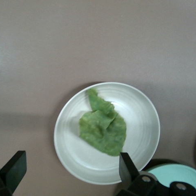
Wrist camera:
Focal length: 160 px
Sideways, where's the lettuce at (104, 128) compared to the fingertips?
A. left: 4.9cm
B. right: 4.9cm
B.
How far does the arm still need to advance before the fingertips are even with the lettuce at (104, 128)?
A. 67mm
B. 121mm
B.
